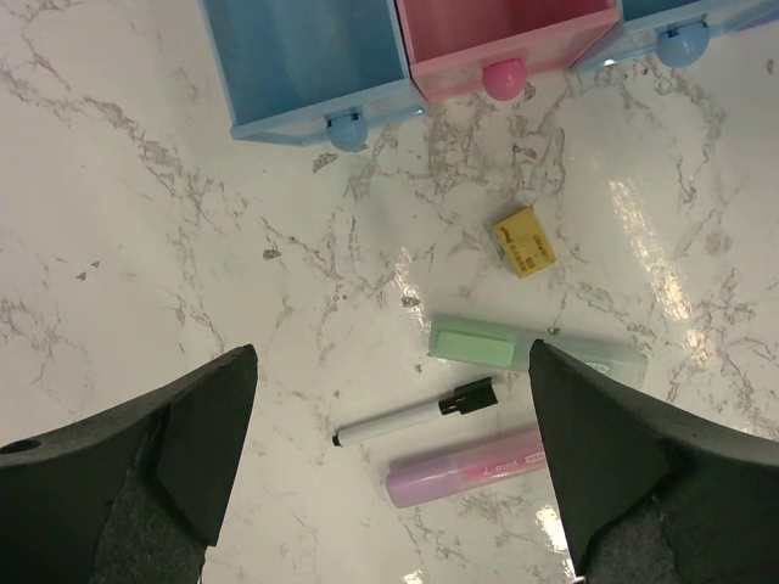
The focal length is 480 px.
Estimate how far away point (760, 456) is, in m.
0.063
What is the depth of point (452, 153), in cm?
25.3
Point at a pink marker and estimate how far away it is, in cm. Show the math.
Location: (515, 455)
Edges: (460, 452), (471, 488)
Size in pixels = sqrt((471 - 460)^2 + (488 - 452)^2) = 38 px
True size: about 2.2 cm
Distance = focal length * true size / size in pixels = 480 * 2.2 / 38 = 27.8 cm
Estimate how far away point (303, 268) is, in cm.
27.8
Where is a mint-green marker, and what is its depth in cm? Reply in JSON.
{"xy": [458, 340], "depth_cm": 25.9}
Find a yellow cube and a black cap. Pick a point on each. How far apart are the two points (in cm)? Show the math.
Yellow cube: pixel (520, 234), depth: about 24.6 cm
Black cap: pixel (475, 396), depth: about 27.2 cm
Gap in the image plane: about 9.1 cm
Depth gap = 27.2 - 24.6 = 2.6 cm
Distance = sqrt(gap in the image plane^2 + depth gap^2) = sqrt(9.1^2 + 2.6^2) = 9.5 cm
